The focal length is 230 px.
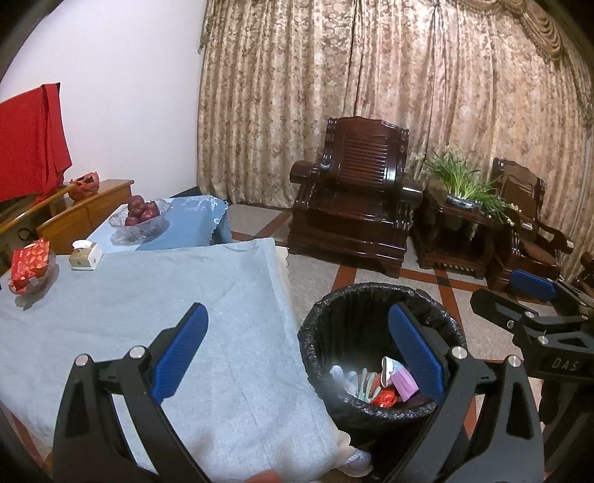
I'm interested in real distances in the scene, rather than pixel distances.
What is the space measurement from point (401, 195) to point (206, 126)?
2.285 m

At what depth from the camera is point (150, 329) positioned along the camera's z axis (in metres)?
0.385

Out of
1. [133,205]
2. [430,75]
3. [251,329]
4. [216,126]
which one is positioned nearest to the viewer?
[251,329]

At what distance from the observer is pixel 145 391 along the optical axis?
4.7 centimetres

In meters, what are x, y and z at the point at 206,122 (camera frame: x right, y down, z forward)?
(-1.086, -1.430, 2.263)

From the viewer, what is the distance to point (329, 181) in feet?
6.170

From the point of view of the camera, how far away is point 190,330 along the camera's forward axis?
0.302 feet

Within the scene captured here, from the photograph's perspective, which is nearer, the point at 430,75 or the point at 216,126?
the point at 430,75

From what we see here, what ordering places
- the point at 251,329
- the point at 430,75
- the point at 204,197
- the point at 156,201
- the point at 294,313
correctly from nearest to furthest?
the point at 251,329 → the point at 294,313 → the point at 156,201 → the point at 204,197 → the point at 430,75

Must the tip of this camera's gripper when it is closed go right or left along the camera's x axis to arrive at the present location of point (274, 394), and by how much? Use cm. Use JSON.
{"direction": "left", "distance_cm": 3.9}

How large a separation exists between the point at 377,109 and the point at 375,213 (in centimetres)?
103.6

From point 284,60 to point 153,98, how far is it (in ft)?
4.480

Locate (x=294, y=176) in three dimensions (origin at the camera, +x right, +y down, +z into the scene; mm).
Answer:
(-30, -428, 1414)

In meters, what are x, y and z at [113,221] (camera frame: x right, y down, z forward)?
(-0.699, -0.082, 0.652)

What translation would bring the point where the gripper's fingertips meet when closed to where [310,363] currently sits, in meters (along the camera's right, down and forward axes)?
(0.020, 0.161, 0.208)

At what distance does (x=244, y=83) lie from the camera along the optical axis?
6.385 ft

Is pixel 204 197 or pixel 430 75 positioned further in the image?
pixel 430 75

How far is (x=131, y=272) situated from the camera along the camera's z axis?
0.533 metres

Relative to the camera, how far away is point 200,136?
92.56 inches

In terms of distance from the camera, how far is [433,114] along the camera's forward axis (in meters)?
1.510

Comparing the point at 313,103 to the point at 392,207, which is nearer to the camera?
the point at 392,207

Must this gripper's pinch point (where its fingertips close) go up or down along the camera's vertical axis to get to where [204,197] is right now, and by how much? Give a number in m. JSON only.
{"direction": "up", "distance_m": 0.277}

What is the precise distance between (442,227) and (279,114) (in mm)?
1821

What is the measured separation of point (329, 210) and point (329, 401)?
1.262 meters

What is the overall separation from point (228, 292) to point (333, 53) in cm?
220.8

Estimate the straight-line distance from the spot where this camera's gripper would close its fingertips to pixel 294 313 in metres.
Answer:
0.357

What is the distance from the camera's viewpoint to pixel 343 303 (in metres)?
0.498
